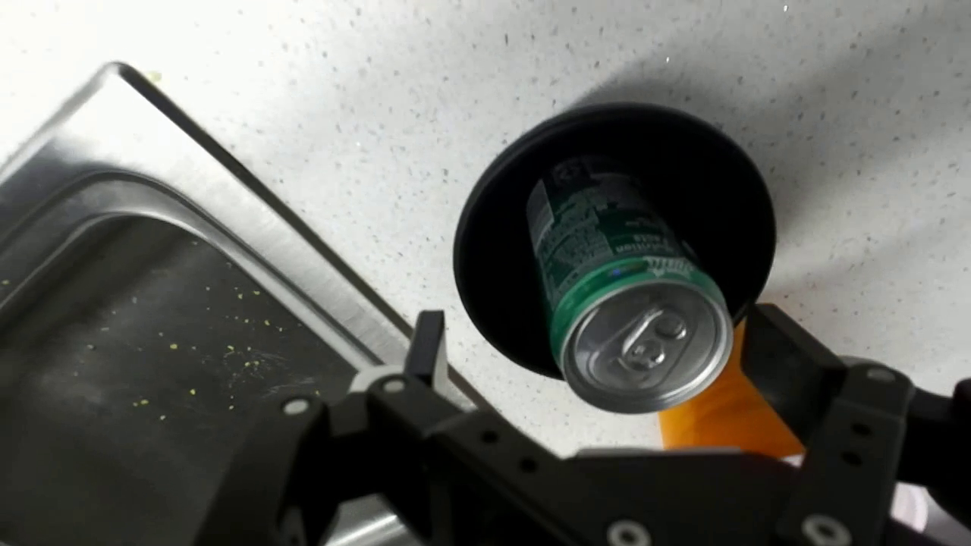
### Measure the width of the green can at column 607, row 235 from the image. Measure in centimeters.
Just about 5.4 cm.

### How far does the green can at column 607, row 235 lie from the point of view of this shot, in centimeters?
18.7 cm or so.

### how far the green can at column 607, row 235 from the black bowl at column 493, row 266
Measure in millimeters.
They're about 74 mm apart.

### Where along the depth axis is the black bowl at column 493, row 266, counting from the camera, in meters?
The depth is 0.250 m.

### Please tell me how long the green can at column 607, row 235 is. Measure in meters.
I'd say 0.101 m.

